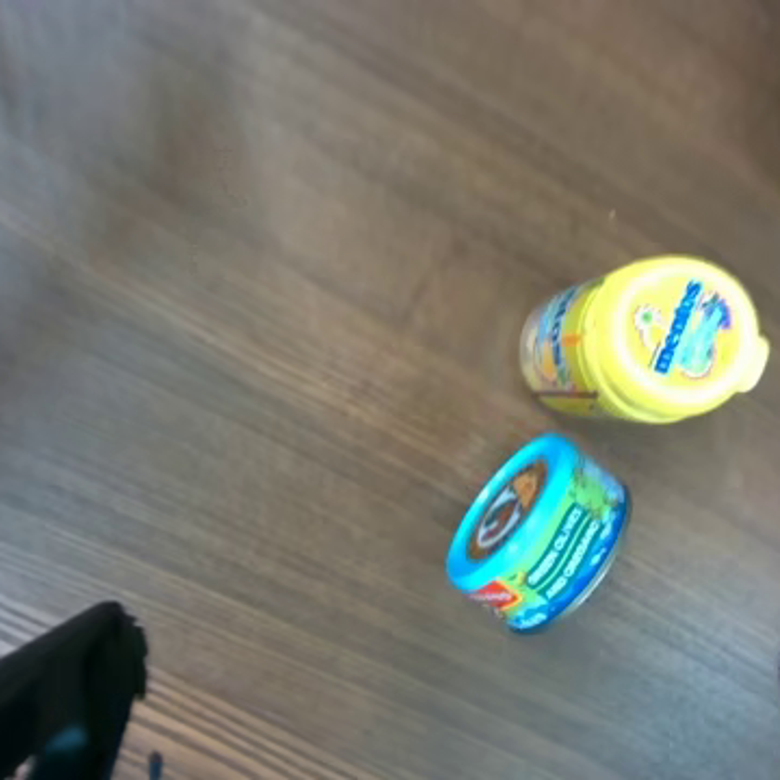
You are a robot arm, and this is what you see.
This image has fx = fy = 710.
Question: the yellow container how wide
Answer in cm.
Answer: Close to 5.4cm.

Question: How far from the camera would you say the yellow container is? Answer in cm.
Answer: Looks like 23.2cm.

